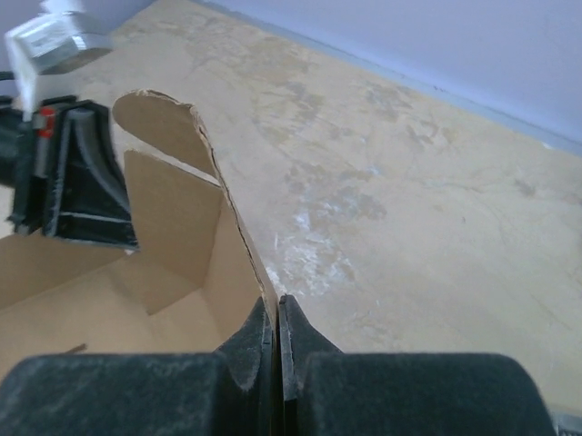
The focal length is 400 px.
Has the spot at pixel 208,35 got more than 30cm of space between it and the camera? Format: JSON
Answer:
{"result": true}
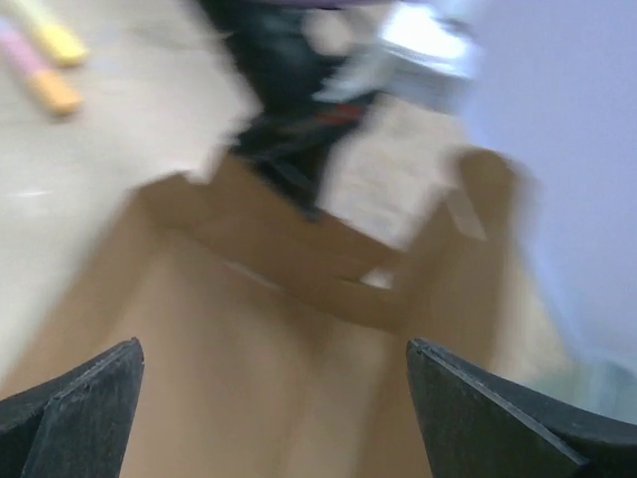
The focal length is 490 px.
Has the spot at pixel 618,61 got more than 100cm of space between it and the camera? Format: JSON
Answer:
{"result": false}
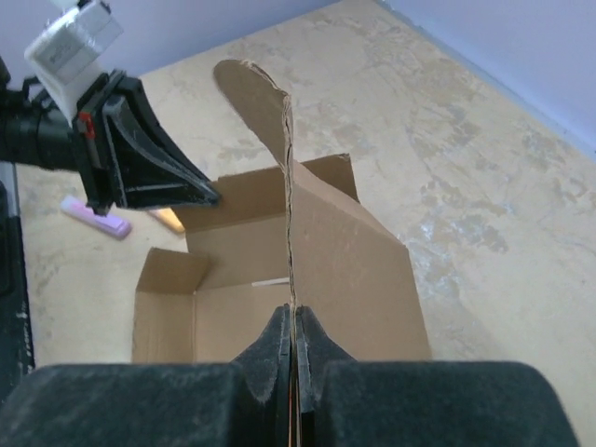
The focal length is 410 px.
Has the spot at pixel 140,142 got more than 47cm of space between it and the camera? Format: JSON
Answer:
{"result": false}
